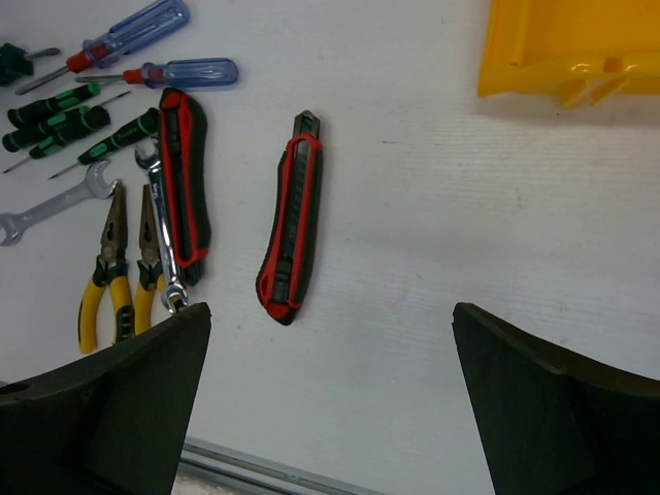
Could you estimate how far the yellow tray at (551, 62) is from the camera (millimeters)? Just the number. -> 193
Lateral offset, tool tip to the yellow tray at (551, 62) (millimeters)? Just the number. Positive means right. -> +107
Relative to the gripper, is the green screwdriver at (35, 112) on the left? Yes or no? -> Yes.
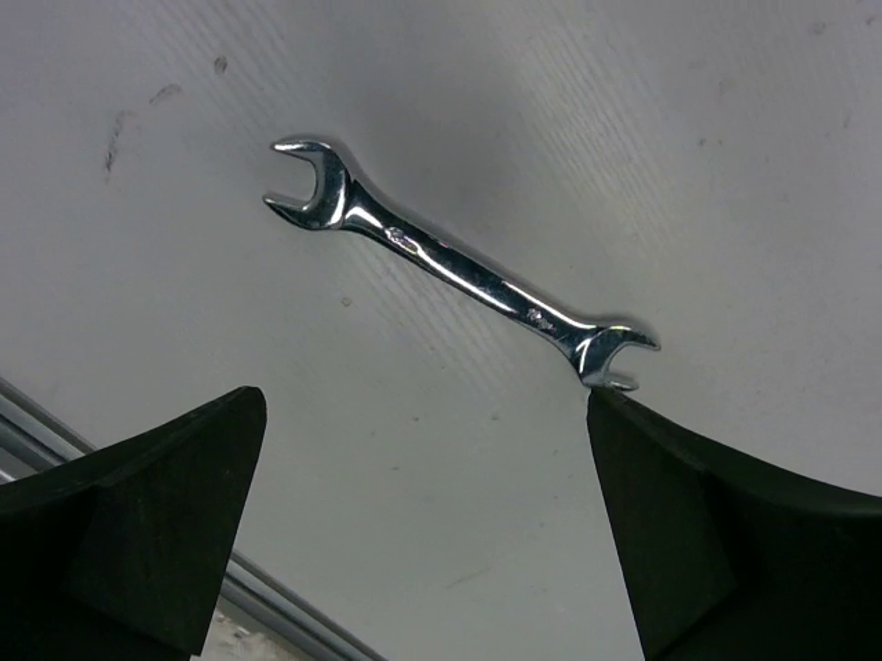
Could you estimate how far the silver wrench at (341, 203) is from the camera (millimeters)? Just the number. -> 197
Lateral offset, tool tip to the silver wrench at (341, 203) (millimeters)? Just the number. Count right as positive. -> -32
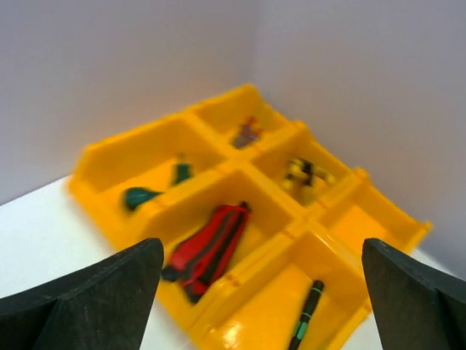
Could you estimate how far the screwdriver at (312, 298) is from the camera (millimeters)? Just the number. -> 403
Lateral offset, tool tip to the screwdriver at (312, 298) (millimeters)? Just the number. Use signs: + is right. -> +52
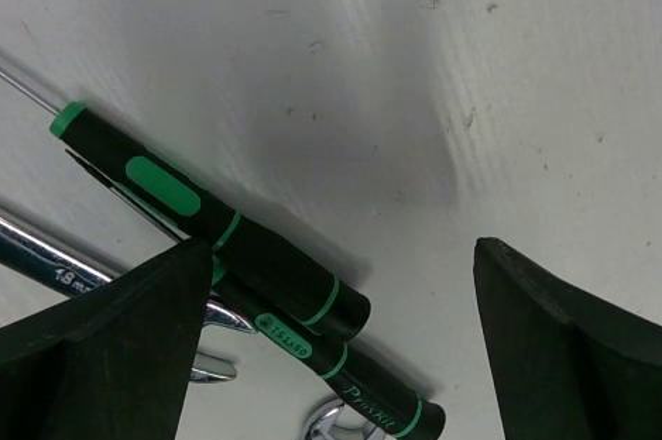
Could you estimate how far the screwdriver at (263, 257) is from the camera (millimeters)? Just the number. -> 150
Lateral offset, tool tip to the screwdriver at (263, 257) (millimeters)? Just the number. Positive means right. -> -21
